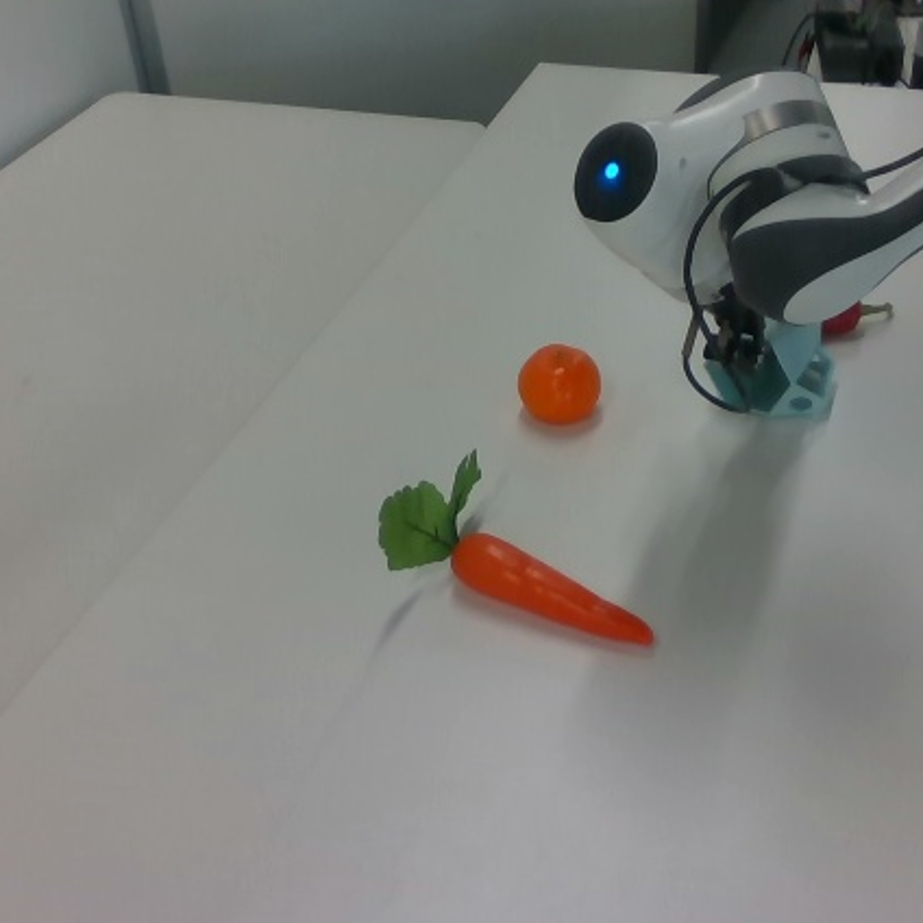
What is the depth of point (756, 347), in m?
1.133
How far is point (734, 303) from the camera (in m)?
1.053
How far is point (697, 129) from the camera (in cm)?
88.4
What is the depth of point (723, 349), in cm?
109.6
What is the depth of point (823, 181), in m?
0.857
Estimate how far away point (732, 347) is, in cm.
109.6
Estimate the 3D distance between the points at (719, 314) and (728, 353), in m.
0.035
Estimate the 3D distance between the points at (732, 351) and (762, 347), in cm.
6.4
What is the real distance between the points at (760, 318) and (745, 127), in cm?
26.5
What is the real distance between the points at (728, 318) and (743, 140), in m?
0.233
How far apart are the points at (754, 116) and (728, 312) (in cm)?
22.1
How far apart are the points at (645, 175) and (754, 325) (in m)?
0.281
